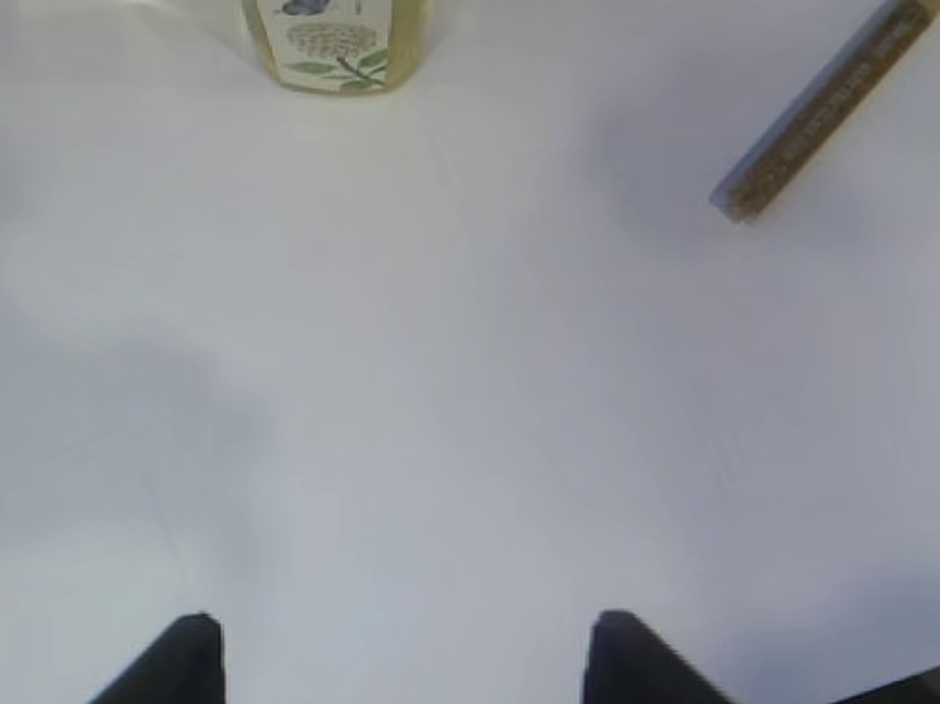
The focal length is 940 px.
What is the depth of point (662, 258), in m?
0.341
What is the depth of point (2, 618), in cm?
33.5
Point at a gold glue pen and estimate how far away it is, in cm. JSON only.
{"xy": [829, 106], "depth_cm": 33.3}
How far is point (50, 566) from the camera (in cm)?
33.6
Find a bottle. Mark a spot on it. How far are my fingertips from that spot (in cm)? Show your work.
Where the fingertips would meet: at (405, 679), depth ≈ 12.0 cm
Bottle: at (336, 39), depth ≈ 29.1 cm
Forward = object depth - fingertip depth = 29.1 - 12.0 = 17.1 cm
Right of the fingertips ≈ -1.8 cm
Down from the fingertips ≈ -15.2 cm
Total distance = √(forward² + right² + down²) = √(17.1² + (-1.8)² + (-15.2)²) = 22.9 cm
